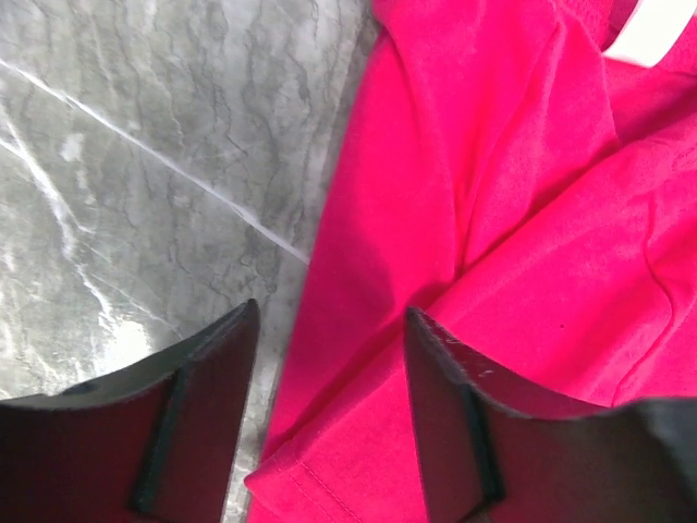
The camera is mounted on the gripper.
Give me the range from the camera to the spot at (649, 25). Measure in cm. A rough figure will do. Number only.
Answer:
17
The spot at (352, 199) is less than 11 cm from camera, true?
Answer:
No.
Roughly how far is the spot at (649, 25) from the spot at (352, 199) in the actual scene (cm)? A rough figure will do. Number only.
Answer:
14
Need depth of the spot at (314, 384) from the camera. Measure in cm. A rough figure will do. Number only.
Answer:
16
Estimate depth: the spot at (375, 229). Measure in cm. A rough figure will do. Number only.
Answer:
15
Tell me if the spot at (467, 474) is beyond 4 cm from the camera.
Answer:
Yes.
